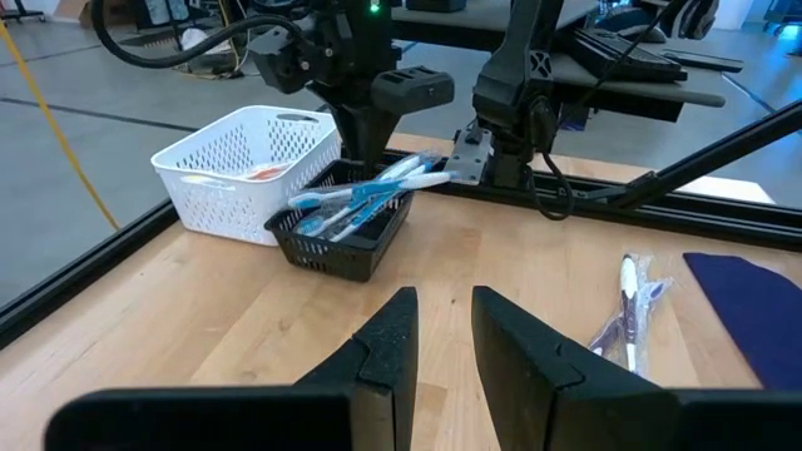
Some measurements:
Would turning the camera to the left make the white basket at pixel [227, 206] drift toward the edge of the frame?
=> No.
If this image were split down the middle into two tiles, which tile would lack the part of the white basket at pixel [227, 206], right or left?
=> Right.
